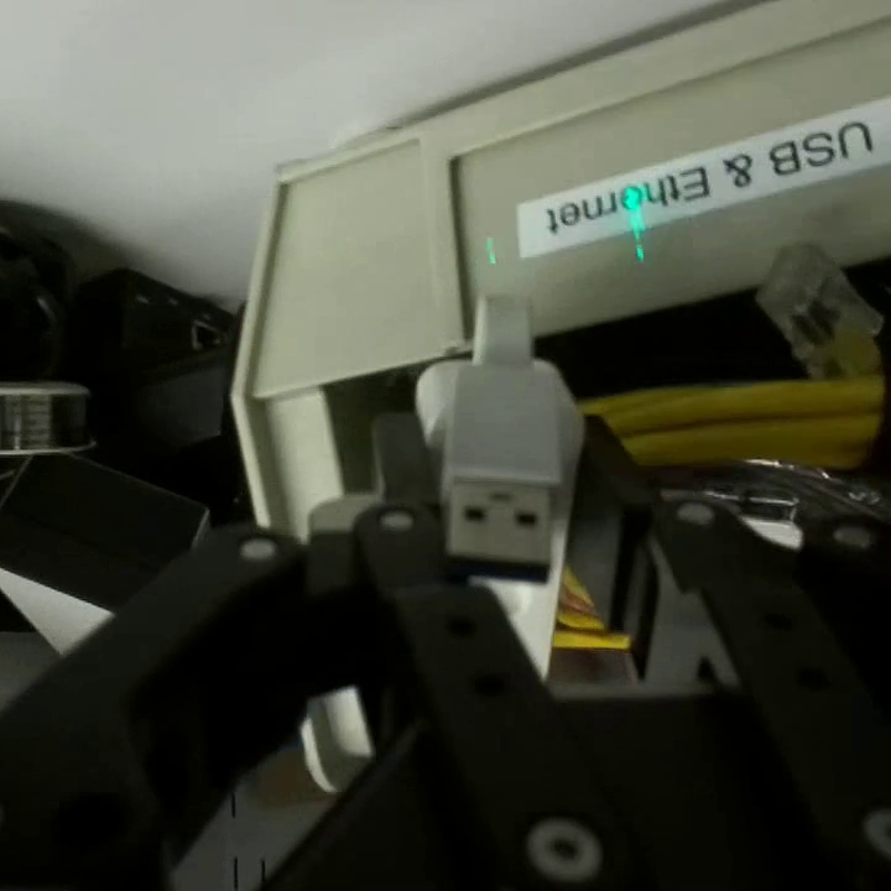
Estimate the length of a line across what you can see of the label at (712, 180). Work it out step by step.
True span ≈ 1.3 cm
Edges: (704, 150), (721, 208)
Span in the image = √((721 - 704)² + (208 - 150)²) = 60 px
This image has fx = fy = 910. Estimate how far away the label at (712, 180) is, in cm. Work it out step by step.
Distance = focal length × true span / span in the image = 910 × 1.3 / 60 = 19.7 cm
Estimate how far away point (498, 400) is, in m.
0.15
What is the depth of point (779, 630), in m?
0.10
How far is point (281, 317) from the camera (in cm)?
21.5
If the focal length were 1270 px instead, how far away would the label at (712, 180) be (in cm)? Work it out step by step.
Distance = focal length × true span / span in the image = 1270 × 1.3 / 60 = 27.5 cm
